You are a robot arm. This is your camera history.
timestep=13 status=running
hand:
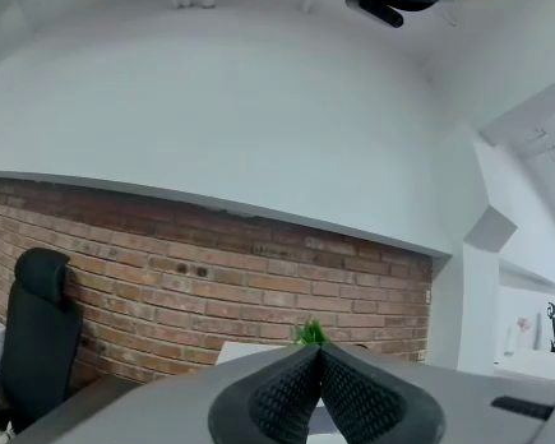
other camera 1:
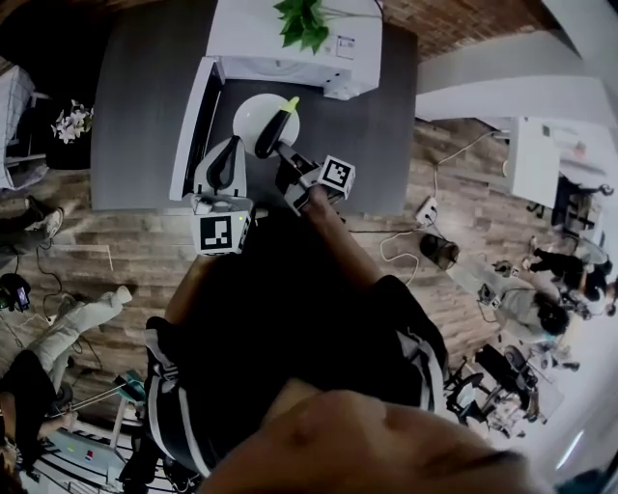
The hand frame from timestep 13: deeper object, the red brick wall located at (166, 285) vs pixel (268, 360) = red brick wall located at (166, 285)
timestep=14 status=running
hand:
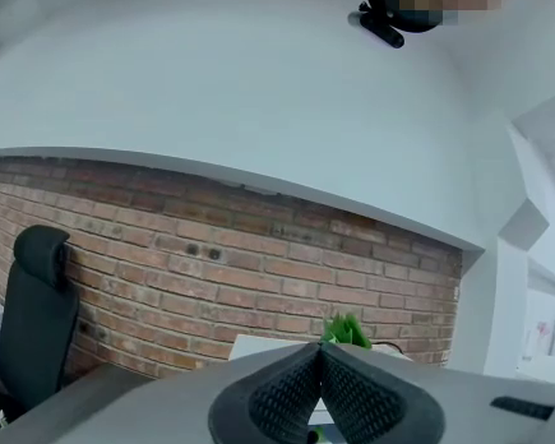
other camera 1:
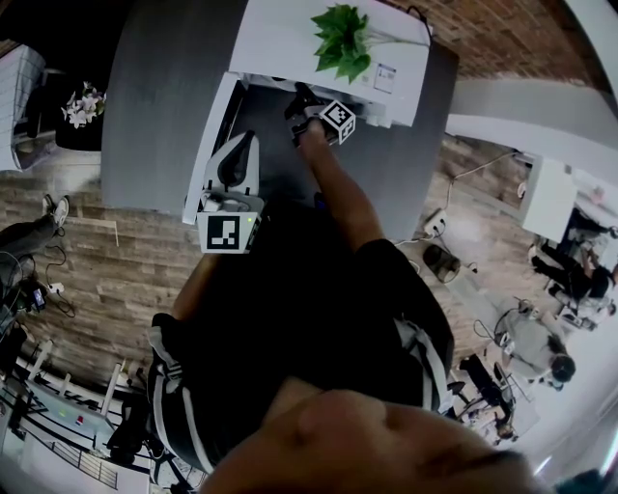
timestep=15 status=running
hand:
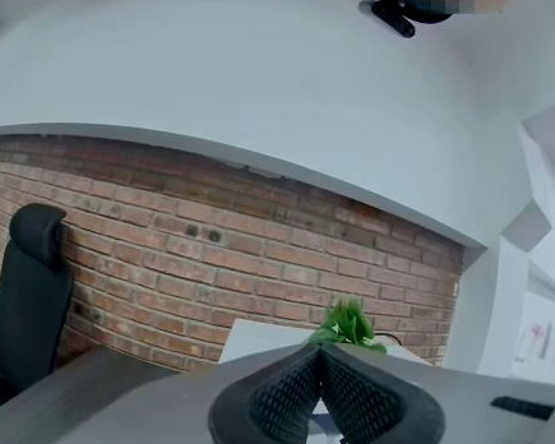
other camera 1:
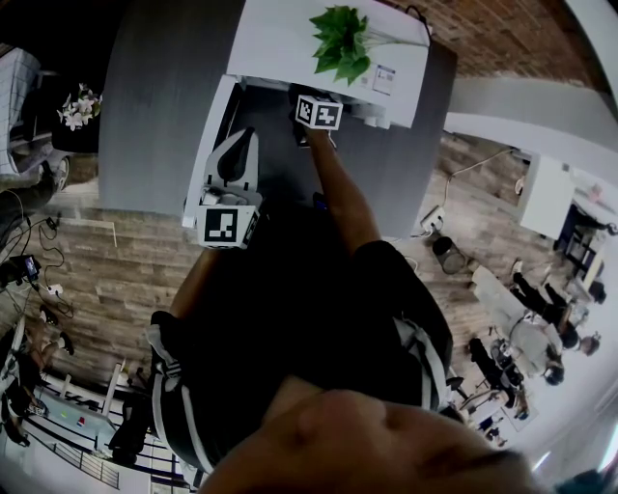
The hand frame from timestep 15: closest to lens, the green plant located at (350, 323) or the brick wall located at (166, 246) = green plant
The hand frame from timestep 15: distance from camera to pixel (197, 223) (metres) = 0.573
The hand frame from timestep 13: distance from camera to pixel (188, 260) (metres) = 0.645
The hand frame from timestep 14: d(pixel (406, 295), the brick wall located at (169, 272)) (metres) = 0.826
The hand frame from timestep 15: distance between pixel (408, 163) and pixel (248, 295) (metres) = 0.652
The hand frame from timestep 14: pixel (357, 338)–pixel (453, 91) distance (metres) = 1.419
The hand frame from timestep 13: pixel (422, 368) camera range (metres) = 0.052
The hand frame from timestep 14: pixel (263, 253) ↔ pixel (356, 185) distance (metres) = 0.343
